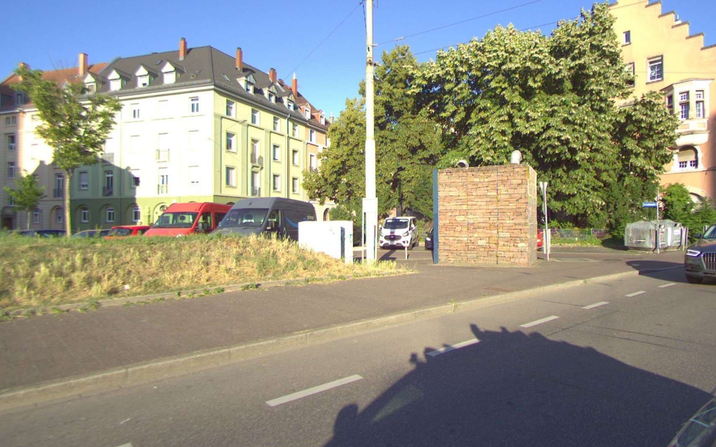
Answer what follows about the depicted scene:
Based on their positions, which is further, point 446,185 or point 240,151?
point 240,151

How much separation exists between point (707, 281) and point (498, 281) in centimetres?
529

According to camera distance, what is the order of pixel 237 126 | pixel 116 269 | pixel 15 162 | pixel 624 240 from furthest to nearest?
1. pixel 15 162
2. pixel 237 126
3. pixel 624 240
4. pixel 116 269

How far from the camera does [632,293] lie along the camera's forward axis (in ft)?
27.8

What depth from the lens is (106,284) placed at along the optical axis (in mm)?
7297

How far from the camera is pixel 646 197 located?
84.6ft

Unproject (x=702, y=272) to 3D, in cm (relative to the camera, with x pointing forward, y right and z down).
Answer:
(957, 811, 110)

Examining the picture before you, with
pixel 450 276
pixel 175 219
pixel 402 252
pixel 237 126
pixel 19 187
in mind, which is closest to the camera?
pixel 450 276

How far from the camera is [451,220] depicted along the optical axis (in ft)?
51.3

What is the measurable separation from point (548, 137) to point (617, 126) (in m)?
6.65

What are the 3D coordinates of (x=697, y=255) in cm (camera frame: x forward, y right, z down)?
(968, 810, 73)

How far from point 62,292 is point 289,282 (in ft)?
12.9

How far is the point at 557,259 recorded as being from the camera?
16.9 meters

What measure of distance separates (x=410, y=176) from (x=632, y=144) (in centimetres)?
1418

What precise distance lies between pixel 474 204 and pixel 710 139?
2621cm

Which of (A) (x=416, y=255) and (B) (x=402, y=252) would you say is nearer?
(A) (x=416, y=255)

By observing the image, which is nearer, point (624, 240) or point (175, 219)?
point (175, 219)

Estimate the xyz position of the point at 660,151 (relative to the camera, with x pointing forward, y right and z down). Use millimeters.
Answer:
(26045, 19419, -4445)

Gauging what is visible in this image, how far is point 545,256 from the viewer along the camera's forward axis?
1847 cm

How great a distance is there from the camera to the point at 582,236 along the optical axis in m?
27.8

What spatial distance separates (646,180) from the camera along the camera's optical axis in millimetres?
25770

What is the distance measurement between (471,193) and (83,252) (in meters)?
12.0

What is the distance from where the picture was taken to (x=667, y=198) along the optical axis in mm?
25971
